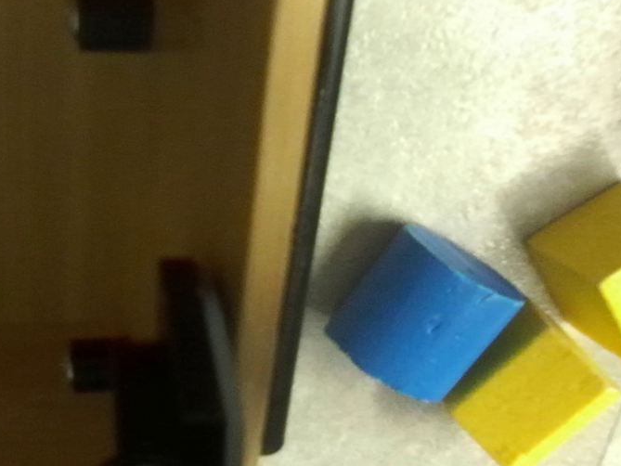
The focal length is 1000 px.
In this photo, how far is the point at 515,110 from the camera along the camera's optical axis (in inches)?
11.97

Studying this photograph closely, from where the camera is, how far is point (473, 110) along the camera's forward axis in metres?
0.300

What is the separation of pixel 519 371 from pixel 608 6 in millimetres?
107

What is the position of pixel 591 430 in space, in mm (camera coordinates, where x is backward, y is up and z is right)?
(-376, -70, 98)

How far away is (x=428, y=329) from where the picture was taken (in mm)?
296

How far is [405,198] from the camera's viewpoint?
30.8 centimetres

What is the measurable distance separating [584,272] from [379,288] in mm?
58

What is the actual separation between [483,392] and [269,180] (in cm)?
20.8

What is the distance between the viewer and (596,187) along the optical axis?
0.325 metres

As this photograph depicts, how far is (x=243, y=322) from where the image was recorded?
0.445 ft

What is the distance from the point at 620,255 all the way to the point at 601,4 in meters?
0.070

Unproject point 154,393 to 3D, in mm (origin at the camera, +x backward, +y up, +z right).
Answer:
(-125, -20, -20)

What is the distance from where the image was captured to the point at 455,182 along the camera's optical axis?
12.21 inches

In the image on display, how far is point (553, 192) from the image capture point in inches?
12.64

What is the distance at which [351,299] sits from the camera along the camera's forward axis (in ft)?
1.004

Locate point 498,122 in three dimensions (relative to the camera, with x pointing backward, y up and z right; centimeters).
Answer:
(-30.5, 3.1, 5.3)
